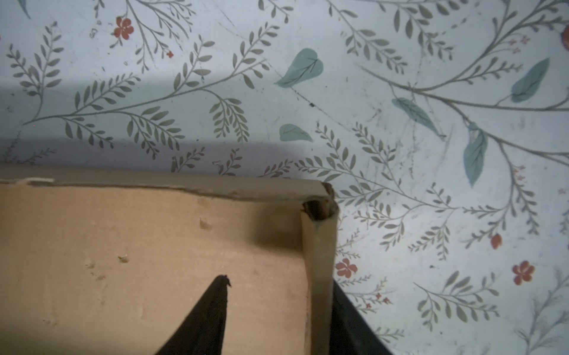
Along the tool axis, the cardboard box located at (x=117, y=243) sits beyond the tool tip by 39 millimeters.
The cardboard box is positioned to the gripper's left.
